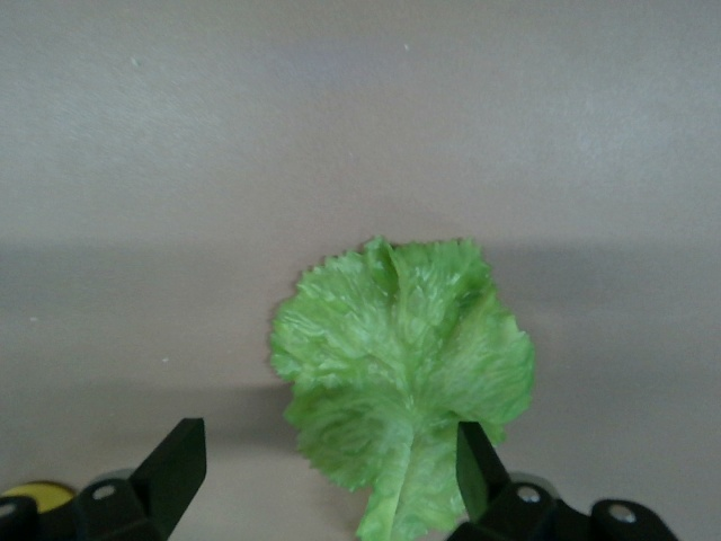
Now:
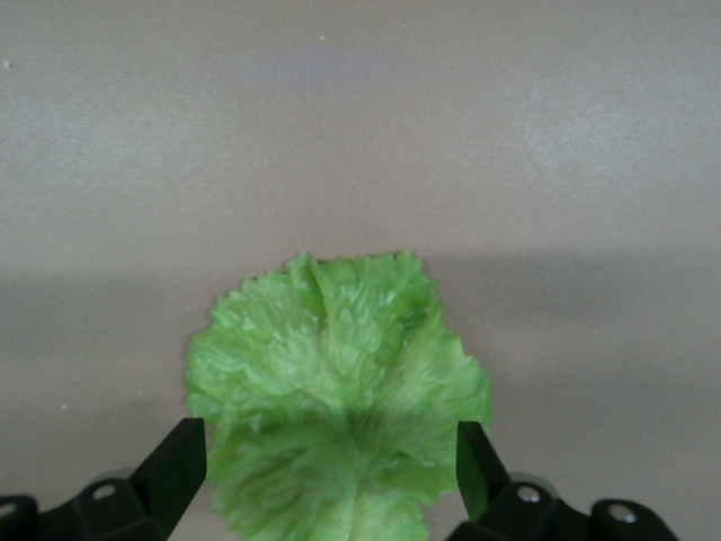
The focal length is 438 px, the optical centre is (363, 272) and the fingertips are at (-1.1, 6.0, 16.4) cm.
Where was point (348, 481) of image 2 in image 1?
[408, 434]
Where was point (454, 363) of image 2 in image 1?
[508, 337]
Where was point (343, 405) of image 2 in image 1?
[405, 369]
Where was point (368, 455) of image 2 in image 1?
[424, 413]
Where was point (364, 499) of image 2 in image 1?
[417, 451]
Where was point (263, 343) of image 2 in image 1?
[340, 313]
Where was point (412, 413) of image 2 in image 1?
[467, 377]
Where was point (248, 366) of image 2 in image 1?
[328, 332]
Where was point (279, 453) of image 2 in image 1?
[352, 407]
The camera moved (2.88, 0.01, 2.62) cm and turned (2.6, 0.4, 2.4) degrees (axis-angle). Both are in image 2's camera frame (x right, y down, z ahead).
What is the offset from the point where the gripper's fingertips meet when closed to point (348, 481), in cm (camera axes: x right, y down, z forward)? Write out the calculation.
In image 1: (408, 434)
Lens distortion: small
With the camera's turn undone = (408, 434) rotated by (-2.6, -0.4, -2.4) degrees = (413, 455)
Shift in x = 413 − 348 = 65 px
Pixels from centre = 413 − 363 = 50 px
Depth = (focal length × move right − pixels from centre × move ahead) ÷ shift = (438 × 2.88 − 50 × 2.62) ÷ 65 = (1261.44 − 131) ÷ 65 = 1130.44 ÷ 65 = 17.4 cm
Right of the camera = (x − centre x) × depth ÷ focal length = (348 − 363) × 17.4 ÷ 438 = -0.6 cm
Down from the camera = (y − centre y) × depth ÷ focal length = (481 − 272) × 17.4 ÷ 438 = 8.3 cm
Offset = (right, down, depth) − fingertips = (-0.6, 8.3, 17.4) − (-1.1, 6.0, 16.4) = (0.5, 2.3, 1.0) cm
Between the fingers? no
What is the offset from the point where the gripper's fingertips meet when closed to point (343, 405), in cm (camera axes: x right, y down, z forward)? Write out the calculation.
In image 1: (405, 369)
Lens distortion: small
With the camera's turn undone = (405, 369) rotated by (-2.6, -0.4, -2.4) degrees = (407, 388)
Shift in x = 407 − 343 = 64 px
Pixels from centre = 407 − 363 = 44 px
Depth = (focal length × move right − pixels from centre × move ahead) ÷ shift = (438 × 2.88 − 44 × 2.62) ÷ 64 = (1261.44 − 115.28) ÷ 64 = 1146.16 ÷ 64 = 17.9 cm
Right of the camera = (x − centre x) × depth ÷ focal length = (343 − 363) × 17.9 ÷ 438 = -0.8 cm
Down from the camera = (y − centre y) × depth ÷ focal length = (405 − 272) × 17.9 ÷ 438 = 5.4 cm
Offset = (right, down, depth) − fingertips = (-0.8, 5.4, 17.9) − (-1.1, 6.0, 16.4) = (0.3, -0.6, 1.5) cm
Between the fingers? maybe
